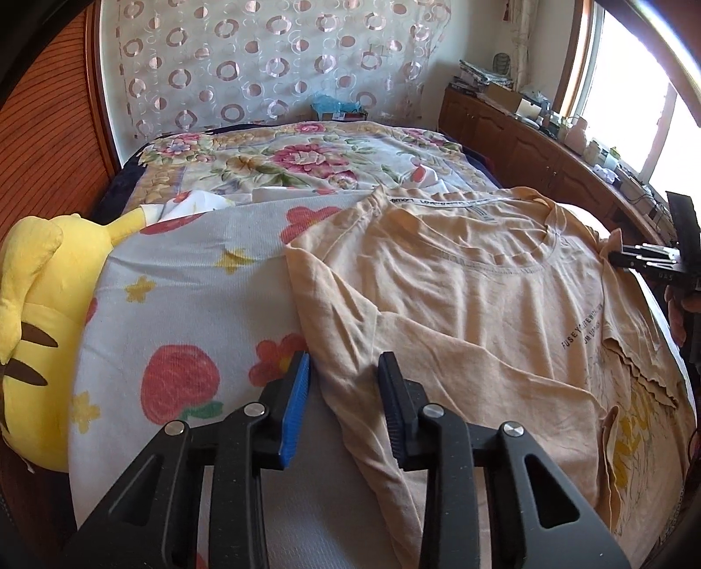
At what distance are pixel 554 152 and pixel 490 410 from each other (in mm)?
1545

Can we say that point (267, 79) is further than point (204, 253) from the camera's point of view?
Yes

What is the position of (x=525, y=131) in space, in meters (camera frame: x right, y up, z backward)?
(1.037, 0.934, -1.069)

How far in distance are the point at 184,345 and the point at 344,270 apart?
103 mm

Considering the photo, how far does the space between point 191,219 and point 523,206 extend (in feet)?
1.099

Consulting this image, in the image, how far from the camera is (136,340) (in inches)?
4.85

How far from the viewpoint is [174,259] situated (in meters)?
0.163

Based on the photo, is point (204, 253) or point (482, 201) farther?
point (482, 201)

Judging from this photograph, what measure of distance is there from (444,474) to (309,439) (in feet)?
0.232

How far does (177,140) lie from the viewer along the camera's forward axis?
819 mm

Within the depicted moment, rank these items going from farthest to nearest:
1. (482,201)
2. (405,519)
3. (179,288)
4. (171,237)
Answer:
(482,201) → (171,237) → (179,288) → (405,519)

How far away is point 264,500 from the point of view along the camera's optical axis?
8.7 cm

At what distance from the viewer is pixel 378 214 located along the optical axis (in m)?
0.202

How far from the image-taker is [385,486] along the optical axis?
87mm

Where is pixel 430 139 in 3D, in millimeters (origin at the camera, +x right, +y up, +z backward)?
(416, 745, -1097)

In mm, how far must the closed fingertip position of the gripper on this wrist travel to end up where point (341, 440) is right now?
38

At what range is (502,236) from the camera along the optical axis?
21.0cm

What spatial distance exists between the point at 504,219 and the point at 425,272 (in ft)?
0.432

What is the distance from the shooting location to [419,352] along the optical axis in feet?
0.446

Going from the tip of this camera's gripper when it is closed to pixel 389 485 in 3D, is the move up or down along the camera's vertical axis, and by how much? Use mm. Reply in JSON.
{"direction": "down", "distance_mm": 41}

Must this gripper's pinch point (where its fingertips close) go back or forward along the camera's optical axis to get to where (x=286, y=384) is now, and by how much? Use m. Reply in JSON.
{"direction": "back", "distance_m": 0.037}

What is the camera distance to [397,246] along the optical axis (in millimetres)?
181

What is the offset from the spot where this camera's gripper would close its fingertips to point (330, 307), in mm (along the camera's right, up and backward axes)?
(-6, 29, -3)

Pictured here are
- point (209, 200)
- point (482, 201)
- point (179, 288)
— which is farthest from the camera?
point (209, 200)

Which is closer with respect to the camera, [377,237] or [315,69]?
[377,237]

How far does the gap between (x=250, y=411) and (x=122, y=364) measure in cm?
10.4

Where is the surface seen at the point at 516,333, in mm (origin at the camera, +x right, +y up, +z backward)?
(112, -25, -149)
